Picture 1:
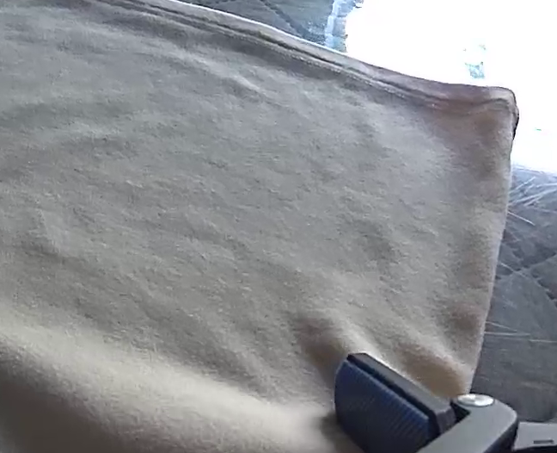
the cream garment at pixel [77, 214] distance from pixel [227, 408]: 8.2cm.
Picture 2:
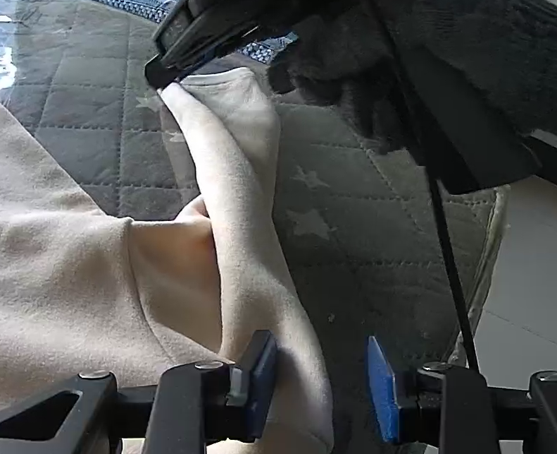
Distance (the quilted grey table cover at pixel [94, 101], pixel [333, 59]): 16.7cm.
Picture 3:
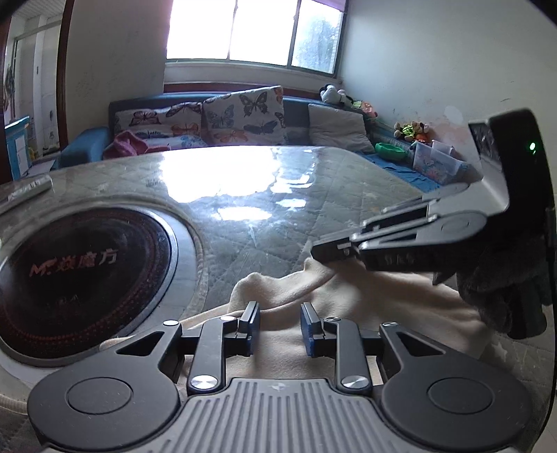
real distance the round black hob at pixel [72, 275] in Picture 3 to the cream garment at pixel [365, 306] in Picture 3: 24.6cm.
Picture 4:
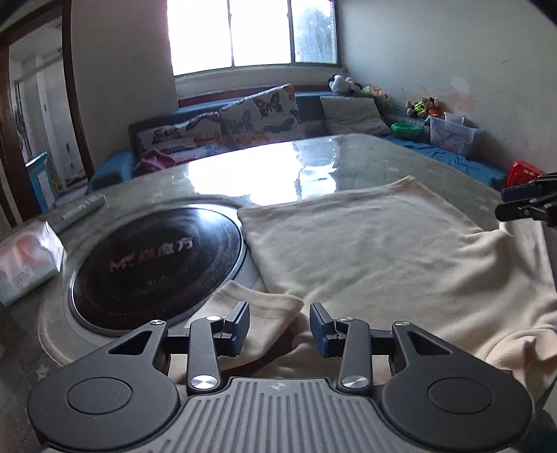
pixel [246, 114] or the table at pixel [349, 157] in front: The table at pixel [349, 157].
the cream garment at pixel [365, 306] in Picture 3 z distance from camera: 18.0cm.
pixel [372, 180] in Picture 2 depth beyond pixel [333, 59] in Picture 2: 9.8cm.
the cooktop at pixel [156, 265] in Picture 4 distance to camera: 25.0cm.
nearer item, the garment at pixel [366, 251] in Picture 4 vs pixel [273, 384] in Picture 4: Pixel [273, 384] in Picture 4.
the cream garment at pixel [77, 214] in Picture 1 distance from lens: 19.4cm.
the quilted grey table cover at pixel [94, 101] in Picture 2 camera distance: 29.6cm.
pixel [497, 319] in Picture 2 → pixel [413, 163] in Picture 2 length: 107.8cm.
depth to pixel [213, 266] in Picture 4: 24.5cm.
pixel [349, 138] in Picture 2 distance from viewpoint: 32.5cm.
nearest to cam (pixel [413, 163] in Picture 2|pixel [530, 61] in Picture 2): Pixel [530, 61] in Picture 2.
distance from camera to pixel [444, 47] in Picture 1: 32.6cm.
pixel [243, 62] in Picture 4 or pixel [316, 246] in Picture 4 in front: Pixel [316, 246] in Picture 4.
